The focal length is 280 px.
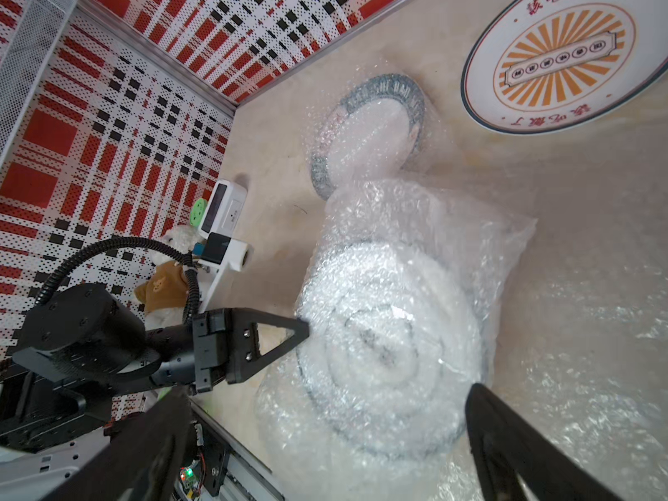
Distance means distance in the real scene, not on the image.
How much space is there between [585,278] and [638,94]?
160 millimetres

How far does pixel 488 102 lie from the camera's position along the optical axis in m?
0.334

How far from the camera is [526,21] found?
331 millimetres

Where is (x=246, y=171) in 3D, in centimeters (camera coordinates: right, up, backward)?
(-21.9, 18.2, -68.5)

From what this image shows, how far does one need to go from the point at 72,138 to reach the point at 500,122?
2.736 ft

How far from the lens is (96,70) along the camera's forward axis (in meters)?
0.631

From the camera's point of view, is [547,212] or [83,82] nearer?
[547,212]

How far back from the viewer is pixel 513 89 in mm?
322

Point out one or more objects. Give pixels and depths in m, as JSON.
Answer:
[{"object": "bare plate", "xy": [576, 61], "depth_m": 0.290}]

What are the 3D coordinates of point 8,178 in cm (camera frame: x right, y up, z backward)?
(-65.5, 13.4, -52.7)

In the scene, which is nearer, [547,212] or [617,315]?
[617,315]

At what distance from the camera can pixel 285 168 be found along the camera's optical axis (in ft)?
1.903

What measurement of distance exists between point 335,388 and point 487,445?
0.667ft

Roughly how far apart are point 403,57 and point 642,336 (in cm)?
43.6

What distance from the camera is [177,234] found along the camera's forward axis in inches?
26.30

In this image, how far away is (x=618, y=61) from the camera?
26.7 cm

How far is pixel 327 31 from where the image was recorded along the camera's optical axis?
1.982ft

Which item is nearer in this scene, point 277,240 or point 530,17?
point 530,17
